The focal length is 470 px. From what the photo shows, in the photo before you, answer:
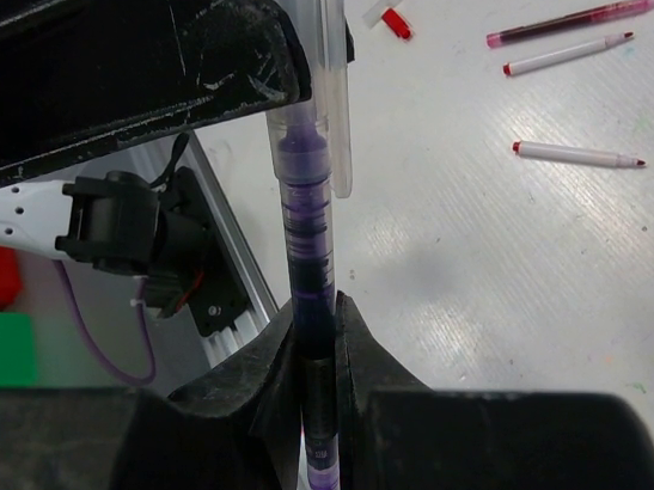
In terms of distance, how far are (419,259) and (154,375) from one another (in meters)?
0.341

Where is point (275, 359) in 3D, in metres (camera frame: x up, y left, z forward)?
(-0.022, 0.010, 0.092)

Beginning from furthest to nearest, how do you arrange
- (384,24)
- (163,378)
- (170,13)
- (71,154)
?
(163,378) > (384,24) > (71,154) > (170,13)

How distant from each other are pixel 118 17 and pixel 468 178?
0.338 m

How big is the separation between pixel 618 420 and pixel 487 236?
343mm

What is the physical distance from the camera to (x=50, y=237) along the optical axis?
1.279ft

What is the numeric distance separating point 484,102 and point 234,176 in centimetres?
27.6

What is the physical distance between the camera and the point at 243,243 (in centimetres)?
50.1

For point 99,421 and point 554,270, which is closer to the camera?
point 99,421

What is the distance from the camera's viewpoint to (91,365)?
60.5 centimetres

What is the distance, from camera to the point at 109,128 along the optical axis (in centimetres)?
8.5

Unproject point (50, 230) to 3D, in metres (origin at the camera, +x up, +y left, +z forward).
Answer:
(0.012, 0.228, 0.390)

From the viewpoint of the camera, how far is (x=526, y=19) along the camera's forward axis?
0.372m

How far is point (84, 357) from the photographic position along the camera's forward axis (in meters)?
0.616

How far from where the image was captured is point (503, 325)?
34.3 centimetres

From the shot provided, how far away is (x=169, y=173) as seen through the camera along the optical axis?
0.561 metres

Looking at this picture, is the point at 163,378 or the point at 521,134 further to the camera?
the point at 163,378

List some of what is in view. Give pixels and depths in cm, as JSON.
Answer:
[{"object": "small red cap", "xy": [395, 20], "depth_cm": 43.0}, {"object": "white pen", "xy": [568, 54], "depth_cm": 34.7}, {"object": "purple pen", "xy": [307, 238], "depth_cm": 9.4}, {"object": "dark red pen", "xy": [574, 20], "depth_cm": 34.6}]
